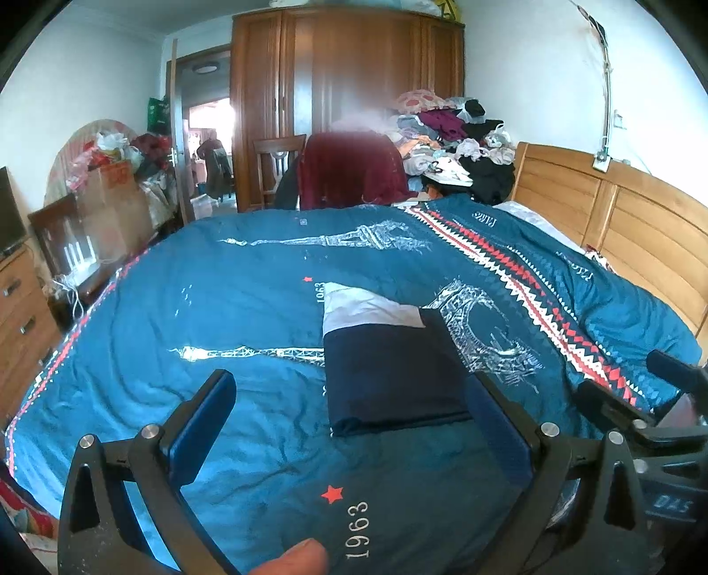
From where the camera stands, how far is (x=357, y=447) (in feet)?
1.190

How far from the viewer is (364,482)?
31.4 centimetres

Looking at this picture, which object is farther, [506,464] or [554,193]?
[554,193]

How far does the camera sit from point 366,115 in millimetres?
1728

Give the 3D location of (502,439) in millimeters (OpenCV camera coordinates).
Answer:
(53, 49, 74)

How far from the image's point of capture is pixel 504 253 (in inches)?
33.61

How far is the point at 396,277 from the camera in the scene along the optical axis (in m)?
0.779

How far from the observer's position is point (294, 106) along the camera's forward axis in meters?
1.734

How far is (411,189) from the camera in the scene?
1.624 metres

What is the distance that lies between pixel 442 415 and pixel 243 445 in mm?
313

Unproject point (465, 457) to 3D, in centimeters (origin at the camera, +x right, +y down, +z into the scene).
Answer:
(17.1, 23.8, 32.7)

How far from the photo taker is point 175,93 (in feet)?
5.022

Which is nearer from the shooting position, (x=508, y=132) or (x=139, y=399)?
(x=139, y=399)

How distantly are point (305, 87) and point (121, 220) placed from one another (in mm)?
1658

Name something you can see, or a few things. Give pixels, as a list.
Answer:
- red-and-white zigzag band [525, 296]
- wooden headboard [628, 220]

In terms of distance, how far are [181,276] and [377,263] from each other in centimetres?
62.5

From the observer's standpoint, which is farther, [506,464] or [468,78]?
[468,78]

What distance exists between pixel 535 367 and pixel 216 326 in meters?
0.706
